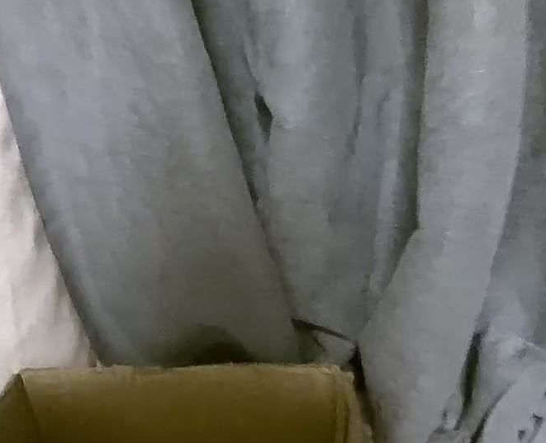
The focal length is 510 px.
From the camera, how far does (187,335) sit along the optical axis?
34.4cm

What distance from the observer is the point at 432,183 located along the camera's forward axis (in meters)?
0.25

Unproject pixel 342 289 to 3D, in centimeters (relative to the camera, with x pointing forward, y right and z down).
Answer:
(32.9, 4.5, 4.3)

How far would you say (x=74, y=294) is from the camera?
0.37 meters

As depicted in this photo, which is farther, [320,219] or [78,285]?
[78,285]

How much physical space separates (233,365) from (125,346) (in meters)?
0.10

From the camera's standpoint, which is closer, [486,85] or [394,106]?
[486,85]

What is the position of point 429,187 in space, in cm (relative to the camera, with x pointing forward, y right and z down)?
(24.8, 7.8, -2.0)

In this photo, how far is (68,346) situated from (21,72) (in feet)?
0.67

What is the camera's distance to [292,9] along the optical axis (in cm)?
24.7

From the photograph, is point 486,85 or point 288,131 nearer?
point 486,85

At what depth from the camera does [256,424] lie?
31.6 centimetres

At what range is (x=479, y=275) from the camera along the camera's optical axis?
265mm

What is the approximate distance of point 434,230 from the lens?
0.25 m

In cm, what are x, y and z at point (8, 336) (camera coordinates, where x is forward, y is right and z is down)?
(31.7, -18.5, 7.4)

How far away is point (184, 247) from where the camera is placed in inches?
12.09

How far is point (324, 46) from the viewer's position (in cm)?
25.6

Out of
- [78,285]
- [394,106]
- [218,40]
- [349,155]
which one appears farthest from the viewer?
[78,285]

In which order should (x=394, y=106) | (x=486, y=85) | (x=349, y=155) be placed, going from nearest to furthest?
(x=486, y=85)
(x=349, y=155)
(x=394, y=106)

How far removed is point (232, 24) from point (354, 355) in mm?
240

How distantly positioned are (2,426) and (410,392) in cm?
26.5

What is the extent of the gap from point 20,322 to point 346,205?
232 millimetres

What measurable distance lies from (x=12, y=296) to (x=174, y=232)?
125 millimetres
